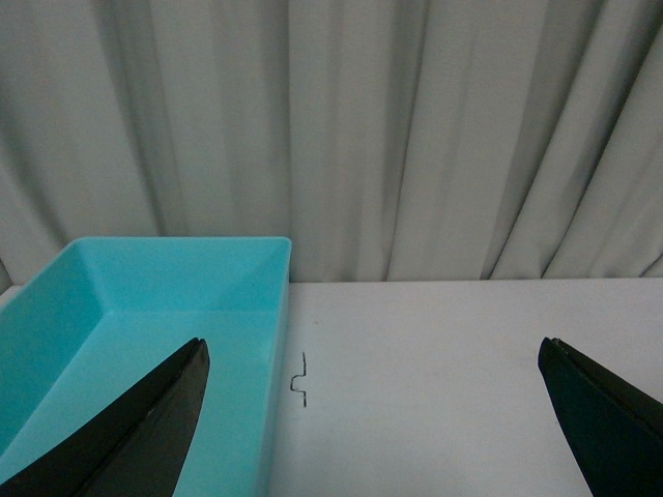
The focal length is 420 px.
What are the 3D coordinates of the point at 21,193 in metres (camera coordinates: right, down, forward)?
(-0.353, -0.070, 0.466)

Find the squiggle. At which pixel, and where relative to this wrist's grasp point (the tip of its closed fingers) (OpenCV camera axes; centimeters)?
(304, 360), offset (-3.7, 9.1, 33.4)

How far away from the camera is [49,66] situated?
1.290 feet

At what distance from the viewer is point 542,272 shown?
58.0 centimetres

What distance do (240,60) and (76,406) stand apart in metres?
0.359

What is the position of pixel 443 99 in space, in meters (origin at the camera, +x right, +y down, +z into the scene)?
(0.112, -0.154, 0.410)

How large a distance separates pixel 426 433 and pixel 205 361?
0.319 meters

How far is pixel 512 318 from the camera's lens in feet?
1.650

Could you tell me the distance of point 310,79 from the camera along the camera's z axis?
0.395m

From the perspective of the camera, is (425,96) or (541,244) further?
(541,244)

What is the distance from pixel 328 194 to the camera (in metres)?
0.471

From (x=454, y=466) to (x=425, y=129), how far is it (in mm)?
317

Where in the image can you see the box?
(156, 300)

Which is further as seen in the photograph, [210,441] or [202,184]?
[202,184]

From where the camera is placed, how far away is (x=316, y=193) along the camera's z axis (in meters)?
0.467

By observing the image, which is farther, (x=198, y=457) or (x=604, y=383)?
(x=198, y=457)

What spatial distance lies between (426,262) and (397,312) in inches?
3.26

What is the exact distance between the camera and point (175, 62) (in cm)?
38.7

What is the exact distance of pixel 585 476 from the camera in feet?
0.283
